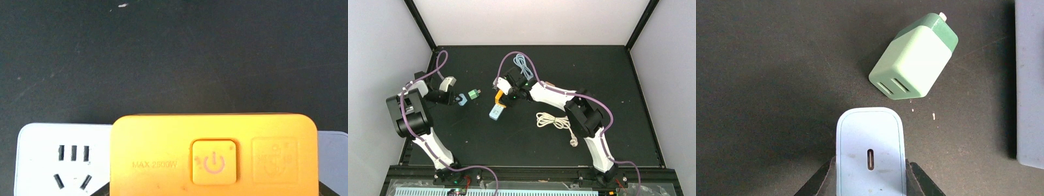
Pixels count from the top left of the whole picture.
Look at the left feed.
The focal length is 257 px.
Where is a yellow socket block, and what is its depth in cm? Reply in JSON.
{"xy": [215, 165], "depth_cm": 6.9}
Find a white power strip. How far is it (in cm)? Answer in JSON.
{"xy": [59, 168], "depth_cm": 12.7}
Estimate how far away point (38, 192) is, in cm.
12.5
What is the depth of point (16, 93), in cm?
16.6
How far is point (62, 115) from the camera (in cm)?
16.3
